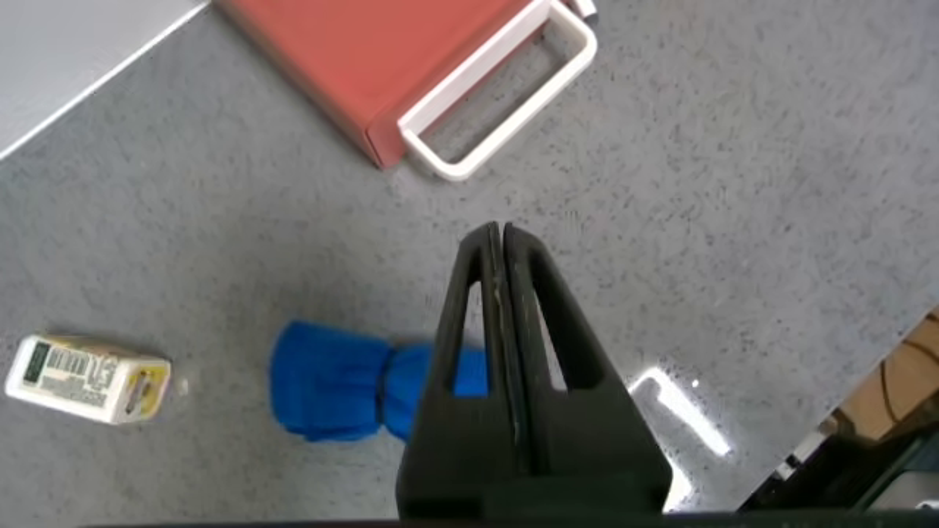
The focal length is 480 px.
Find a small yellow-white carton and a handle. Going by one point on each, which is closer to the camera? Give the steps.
Small yellow-white carton: pixel (85, 379), depth ~ 29.8 cm
Handle: pixel (499, 96), depth ~ 37.2 cm
Depths: 29.8 < 37.2
Closer: small yellow-white carton
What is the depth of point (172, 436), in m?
0.332
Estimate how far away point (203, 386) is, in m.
0.338
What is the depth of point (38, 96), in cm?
35.9
